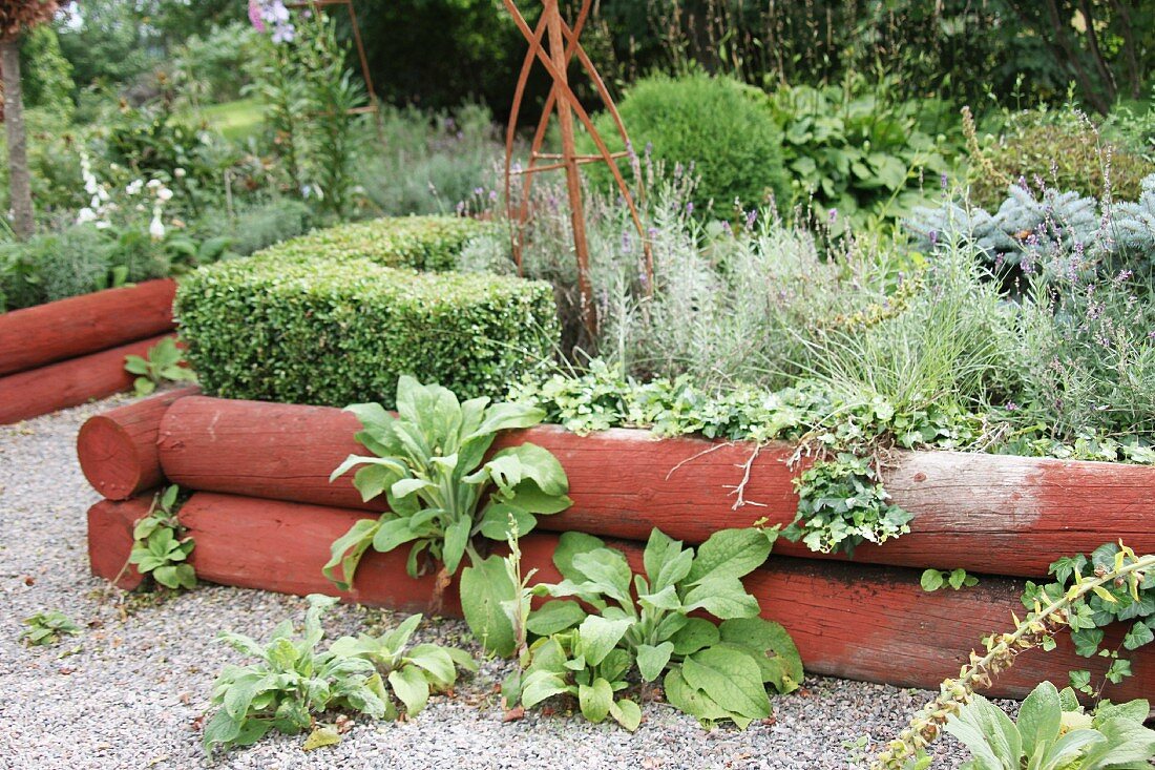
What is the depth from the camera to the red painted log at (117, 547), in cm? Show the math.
Edges: (139, 496), (126, 590)
Actual span across the line of sight: about 34.5 cm
Span in pixels = sqrt((139 - 126)^2 + (590 - 496)^2) = 95 px
Focal length: about 990 px
Distance = focal length * actual span / span in pixels = 990 * 34.5 / 95 = 359.5 cm
